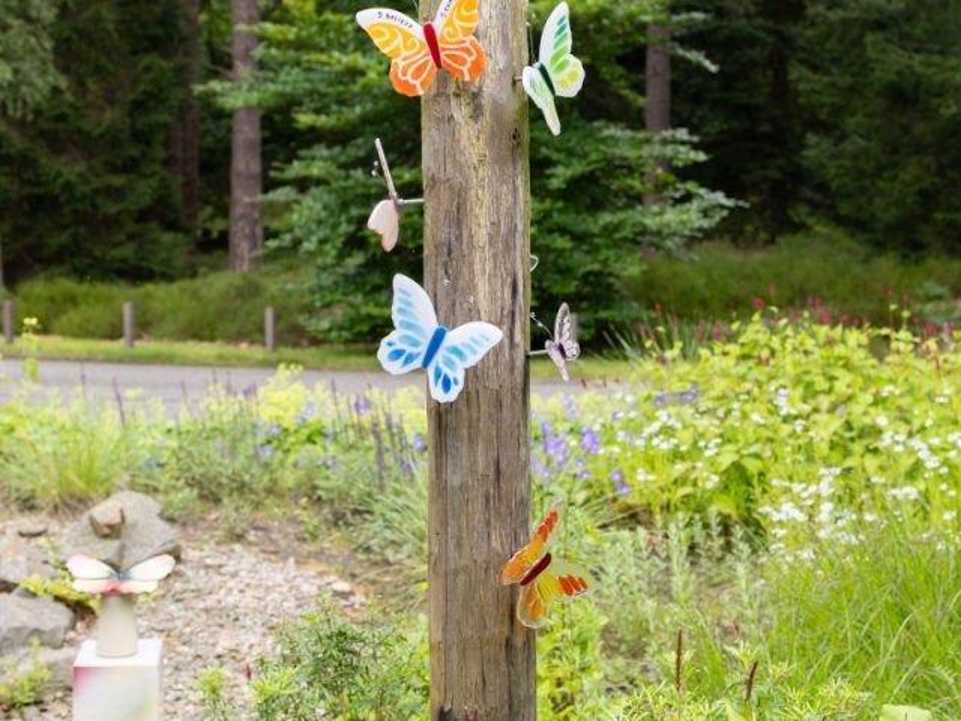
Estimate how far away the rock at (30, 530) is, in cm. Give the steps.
Opposite edges: (15, 530), (48, 530)
True size ≈ 14.8 cm
Apparent size = 48 - 15 = 33 px
Focal length ≈ 1230 px
Depth = focal length * true size / apparent size = 1230 * 14.8 / 33 = 551.6 cm
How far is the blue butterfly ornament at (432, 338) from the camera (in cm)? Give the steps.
Opposite edges: (392, 279), (501, 340)
True size ≈ 24.5 cm
Apparent size = sqrt((501 - 392)^2 + (340 - 279)^2) = 125 px
Depth = focal length * true size / apparent size = 1230 * 24.5 / 125 = 241.1 cm
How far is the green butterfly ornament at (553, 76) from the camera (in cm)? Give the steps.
Opposite edges: (565, 0), (556, 135)
True size ≈ 28.0 cm
Apparent size = sqrt((565 - 556)^2 + (135 - 0)^2) = 135 px
Depth = focal length * true size / apparent size = 1230 * 28.0 / 135 = 255.1 cm
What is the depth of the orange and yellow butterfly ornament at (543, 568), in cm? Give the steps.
Opposite edges: (549, 510), (585, 593)
True size ≈ 18.5 cm
Apparent size = sqrt((585 - 549)^2 + (593 - 510)^2) = 90 px
Depth = focal length * true size / apparent size = 1230 * 18.5 / 90 = 252.8 cm
